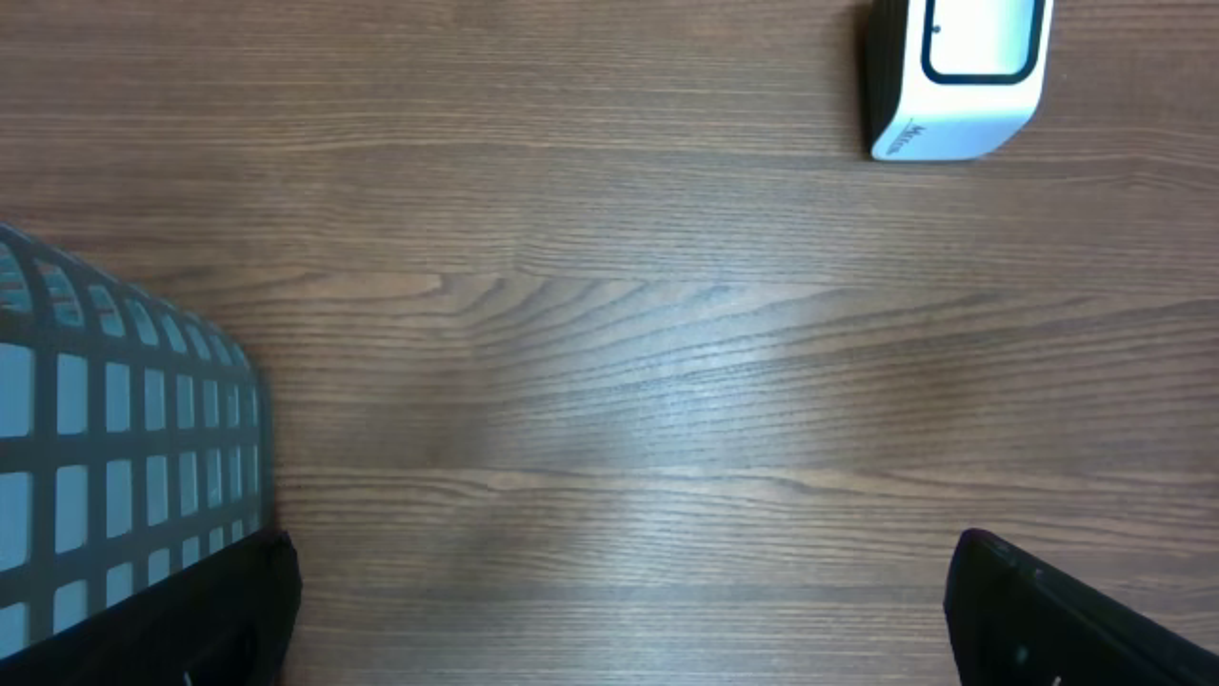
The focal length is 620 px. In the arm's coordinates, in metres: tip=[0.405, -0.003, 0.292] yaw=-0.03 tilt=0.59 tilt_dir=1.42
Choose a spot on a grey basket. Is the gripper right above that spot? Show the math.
Grey basket: pixel (138, 460)
Where the gripper would land: (572, 461)
Gap right in the picture ≈ -0.166 m
Gap up in the picture ≈ 0.006 m
Picture right, in the arm's axes = (cos(yaw), sin(yaw)) = (cos(-0.03), sin(-0.03)) = (1.000, -0.030)
Picture up, in the arm's axes = (-sin(yaw), cos(yaw)) = (0.030, 1.000)
Move = gap right × picture right + gap up × picture up = -0.166 × (1.000, -0.030) + 0.006 × (0.030, 1.000) = (-0.166, 0.011) m
Goal = tip + move = (0.405, -0.003) + (-0.166, 0.011) = (0.239, 0.008) m
Length of the move = √((-0.166)² + 0.011²) = 0.166 m
Lined up (within 0.02 m)? 0.166 ≥ 0.02, so no
